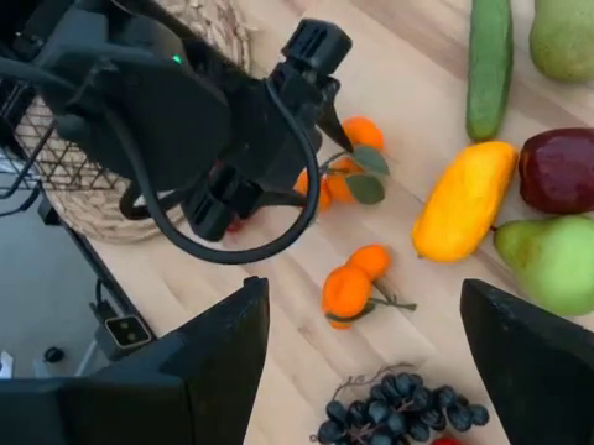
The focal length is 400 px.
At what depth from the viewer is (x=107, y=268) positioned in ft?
1.841

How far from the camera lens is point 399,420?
329mm

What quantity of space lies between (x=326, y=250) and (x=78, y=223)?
36.2 cm

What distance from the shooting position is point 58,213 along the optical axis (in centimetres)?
59.1

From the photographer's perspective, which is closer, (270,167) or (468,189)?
(270,167)

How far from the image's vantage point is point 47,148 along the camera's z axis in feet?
2.023

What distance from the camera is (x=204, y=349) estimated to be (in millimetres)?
68

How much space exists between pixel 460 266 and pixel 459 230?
5.6 centimetres

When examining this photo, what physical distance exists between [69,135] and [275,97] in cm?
10.7

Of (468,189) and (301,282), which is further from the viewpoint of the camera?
(301,282)

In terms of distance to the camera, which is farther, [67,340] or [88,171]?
[67,340]

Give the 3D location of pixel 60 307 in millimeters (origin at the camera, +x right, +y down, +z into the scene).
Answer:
(-1065, 385, 1902)

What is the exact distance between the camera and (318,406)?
1.328 feet

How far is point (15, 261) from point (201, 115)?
2.348m

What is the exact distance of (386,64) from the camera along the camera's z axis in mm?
404

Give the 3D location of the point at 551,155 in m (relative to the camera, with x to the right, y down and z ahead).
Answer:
(0.188, -0.050, 0.279)

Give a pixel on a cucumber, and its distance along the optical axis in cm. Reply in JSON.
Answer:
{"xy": [489, 62], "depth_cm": 32.9}

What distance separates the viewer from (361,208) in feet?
1.320
